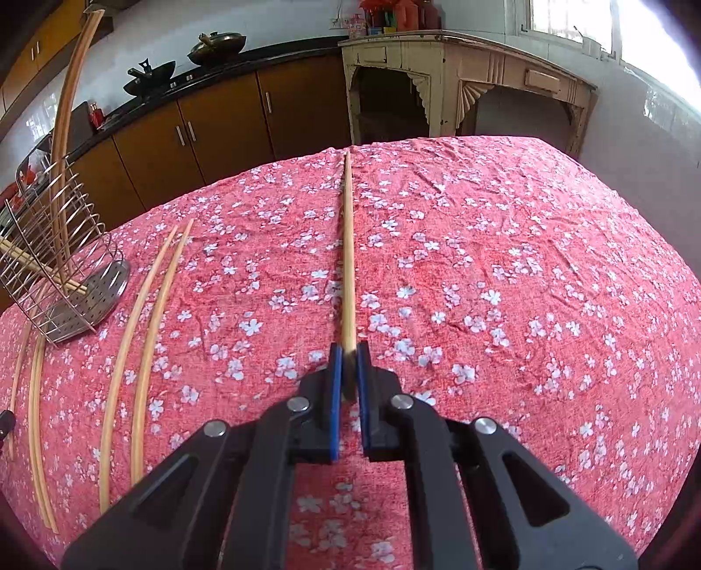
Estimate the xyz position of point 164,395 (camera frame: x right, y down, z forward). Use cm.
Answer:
(-10.1, 6.0, 11.3)

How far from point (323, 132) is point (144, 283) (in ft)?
4.060

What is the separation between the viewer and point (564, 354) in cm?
11.1

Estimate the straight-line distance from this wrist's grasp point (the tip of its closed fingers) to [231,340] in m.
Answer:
0.066

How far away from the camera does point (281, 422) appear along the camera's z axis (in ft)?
0.226

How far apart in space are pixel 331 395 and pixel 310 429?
0.048 ft

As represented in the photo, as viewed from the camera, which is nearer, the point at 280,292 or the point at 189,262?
the point at 280,292

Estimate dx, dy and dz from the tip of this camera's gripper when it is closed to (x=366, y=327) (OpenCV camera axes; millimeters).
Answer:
(7, -15, 6)

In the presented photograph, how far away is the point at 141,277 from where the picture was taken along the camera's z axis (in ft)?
0.571

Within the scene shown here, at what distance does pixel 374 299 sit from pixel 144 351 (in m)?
0.145

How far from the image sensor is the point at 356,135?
44.23 inches

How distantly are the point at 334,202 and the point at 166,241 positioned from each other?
154 mm

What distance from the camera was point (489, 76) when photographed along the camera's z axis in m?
0.426

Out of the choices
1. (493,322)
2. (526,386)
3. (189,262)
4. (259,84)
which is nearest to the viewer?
(526,386)

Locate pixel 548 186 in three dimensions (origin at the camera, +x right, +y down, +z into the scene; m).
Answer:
(0.230, -0.115, 0.232)

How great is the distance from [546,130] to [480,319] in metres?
1.279

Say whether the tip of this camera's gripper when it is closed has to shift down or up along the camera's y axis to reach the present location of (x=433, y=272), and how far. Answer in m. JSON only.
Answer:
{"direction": "up", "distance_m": 0.044}

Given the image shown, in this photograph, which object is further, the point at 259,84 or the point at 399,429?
the point at 259,84

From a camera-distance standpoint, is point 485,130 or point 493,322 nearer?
point 493,322

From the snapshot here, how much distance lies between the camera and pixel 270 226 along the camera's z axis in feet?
0.648

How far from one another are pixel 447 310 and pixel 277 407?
0.101 metres

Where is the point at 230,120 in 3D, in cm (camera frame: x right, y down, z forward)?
(-52.6, -72.8, 94.0)

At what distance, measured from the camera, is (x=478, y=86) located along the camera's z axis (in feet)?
1.467

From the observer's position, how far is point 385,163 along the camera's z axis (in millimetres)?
257

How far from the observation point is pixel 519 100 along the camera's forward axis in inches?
33.91

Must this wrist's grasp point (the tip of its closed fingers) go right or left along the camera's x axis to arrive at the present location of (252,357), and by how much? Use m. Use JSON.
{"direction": "left", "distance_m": 0.051}

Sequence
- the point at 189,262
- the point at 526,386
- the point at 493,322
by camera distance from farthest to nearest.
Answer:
the point at 189,262, the point at 493,322, the point at 526,386
